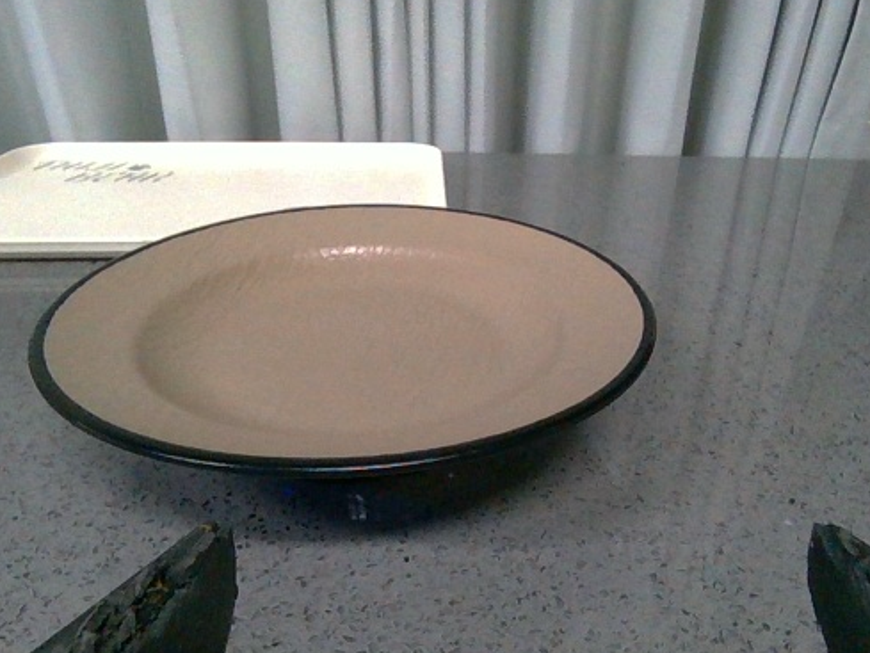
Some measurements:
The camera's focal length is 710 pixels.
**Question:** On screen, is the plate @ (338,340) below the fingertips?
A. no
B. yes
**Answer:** A

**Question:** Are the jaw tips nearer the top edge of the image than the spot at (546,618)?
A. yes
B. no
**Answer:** A

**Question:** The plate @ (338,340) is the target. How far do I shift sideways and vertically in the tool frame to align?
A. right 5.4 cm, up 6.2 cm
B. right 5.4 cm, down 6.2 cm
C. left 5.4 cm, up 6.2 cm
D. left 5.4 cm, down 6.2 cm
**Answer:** D

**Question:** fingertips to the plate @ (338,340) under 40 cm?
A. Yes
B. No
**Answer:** A

